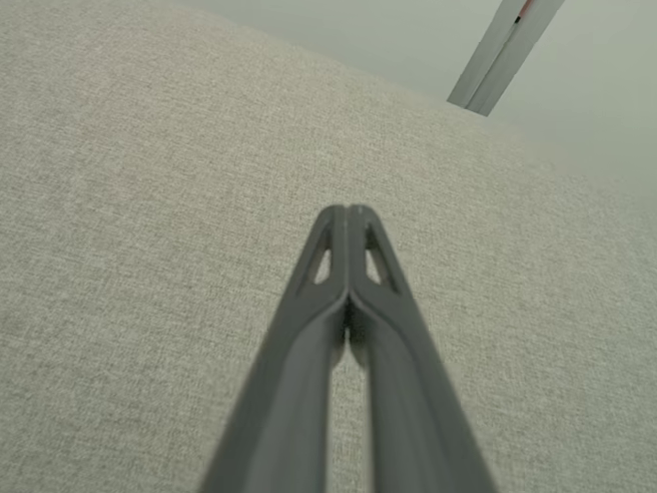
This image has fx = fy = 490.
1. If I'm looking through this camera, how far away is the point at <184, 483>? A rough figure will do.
Roughly 16cm.
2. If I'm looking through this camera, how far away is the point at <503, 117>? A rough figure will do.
Roughly 77cm.
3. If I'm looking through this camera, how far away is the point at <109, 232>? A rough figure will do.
Roughly 21cm.
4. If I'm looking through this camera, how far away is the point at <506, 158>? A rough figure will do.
Roughly 39cm.
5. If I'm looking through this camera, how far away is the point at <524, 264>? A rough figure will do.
Roughly 29cm.
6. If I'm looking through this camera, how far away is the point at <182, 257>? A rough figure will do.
Roughly 21cm.
